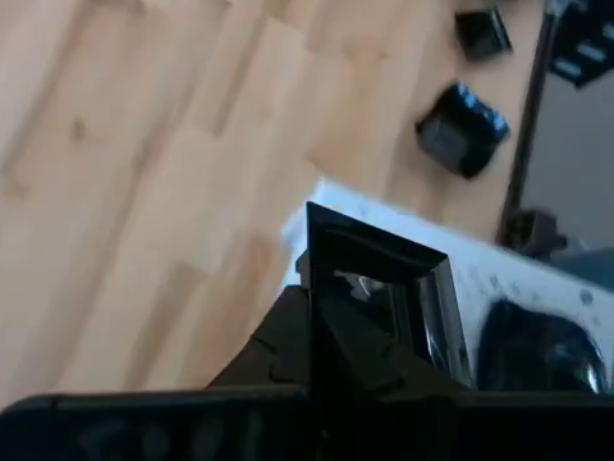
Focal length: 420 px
### Do you think the point at (279, 333) or the point at (236, 67) is closer to the camera?
The point at (279, 333).

### Which lies at a shorter distance from the camera: the point at (18, 291) or the point at (381, 30)?
The point at (18, 291).

### please estimate depth for the point at (302, 33)
45.7 cm.

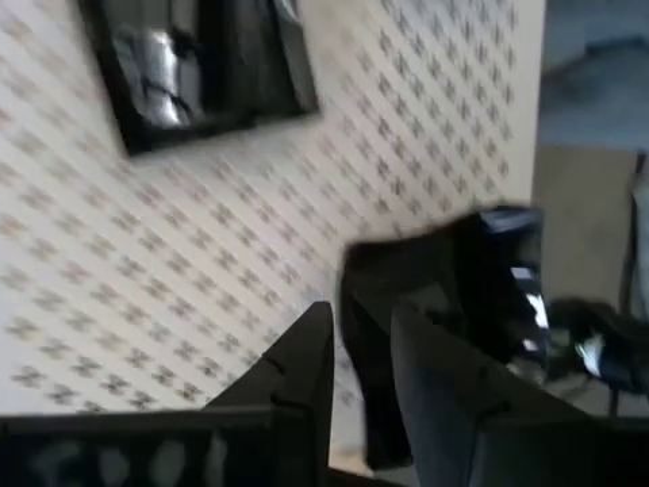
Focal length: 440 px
### Do you think the point at (465, 83) or the point at (150, 121) is closer to the camera?
The point at (150, 121).

### Which lies at a shorter distance from the camera: the point at (256, 232) or the point at (499, 38)?
The point at (256, 232).

### please estimate depth for the point at (387, 272)
15.4 cm.

